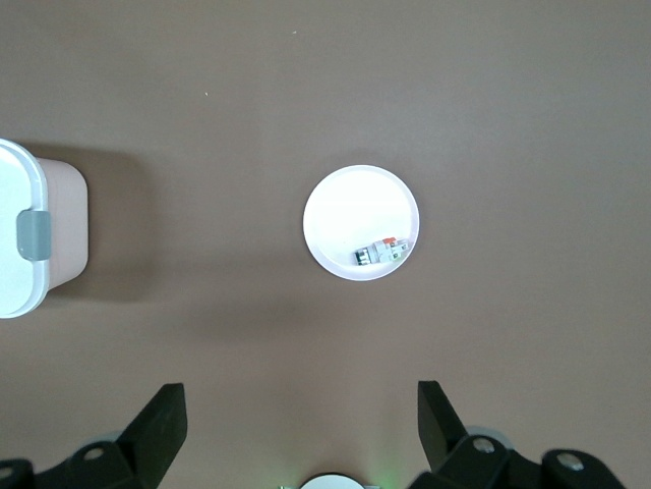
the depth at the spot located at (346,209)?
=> Approximately 0.639 m.
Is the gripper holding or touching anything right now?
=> No, nothing
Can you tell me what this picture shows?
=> A robot's open black gripper faces a round white plate with a small, mostly white toy-like item on it, while a white container with a grey-blue latch sits at the left edge.
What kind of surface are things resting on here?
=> They are on a plain, smooth grey-brown surface.
